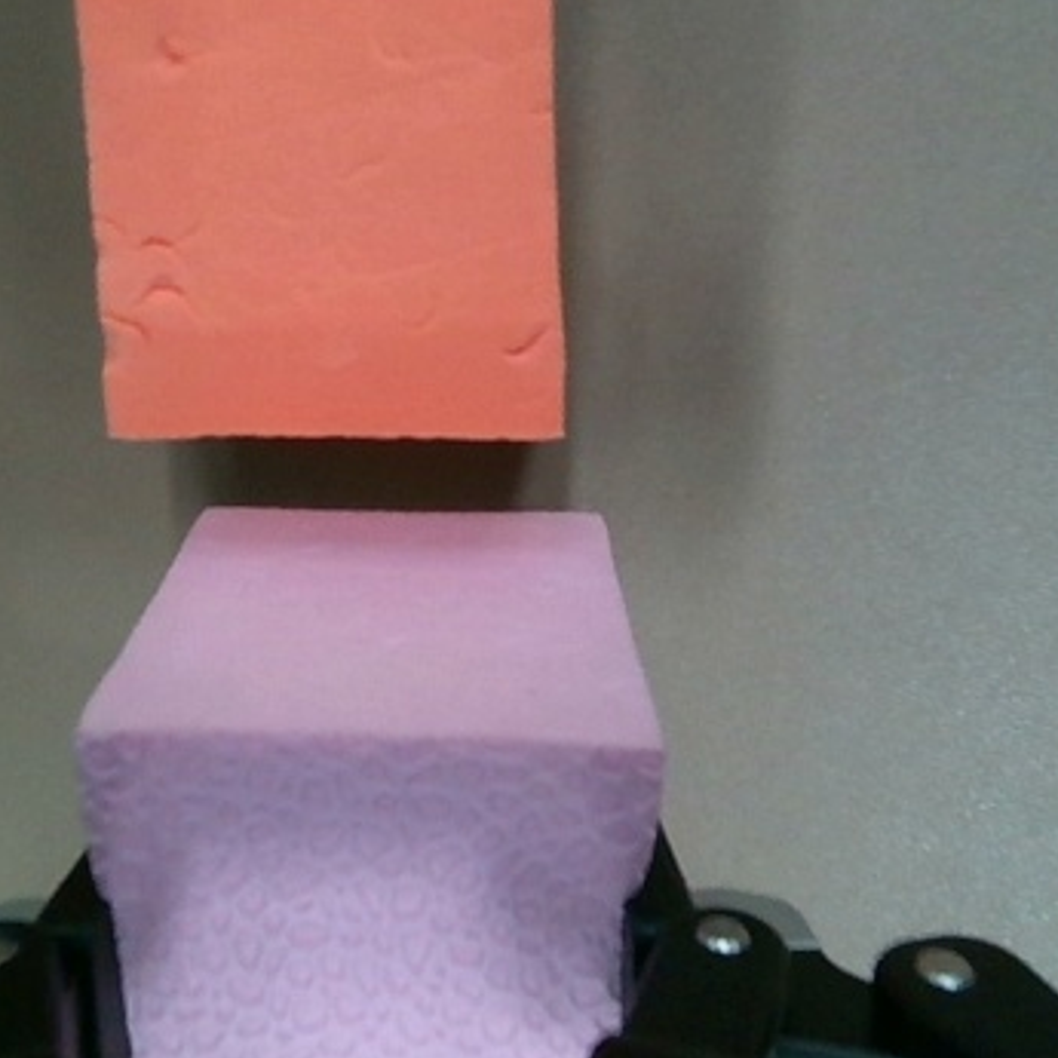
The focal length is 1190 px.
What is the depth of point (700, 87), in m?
0.20
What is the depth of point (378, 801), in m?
0.12
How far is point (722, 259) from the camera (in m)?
0.20
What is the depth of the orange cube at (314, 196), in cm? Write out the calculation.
True span ≈ 6.2 cm
Edges: (93, 204), (553, 188)
Span in pixels = √((553 − 93)² + (204 − 188)²) = 460 px
Depth = focal length × true span / span in pixels = 1190 × 6.2 / 460 = 16.0 cm
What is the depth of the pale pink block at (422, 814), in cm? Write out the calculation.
True span ≈ 5.9 cm
Edges: (87, 814), (654, 814)
Span in pixels = 654 − 87 = 567 px
Depth = focal length × true span / span in pixels = 1190 × 5.9 / 567 = 12.4 cm
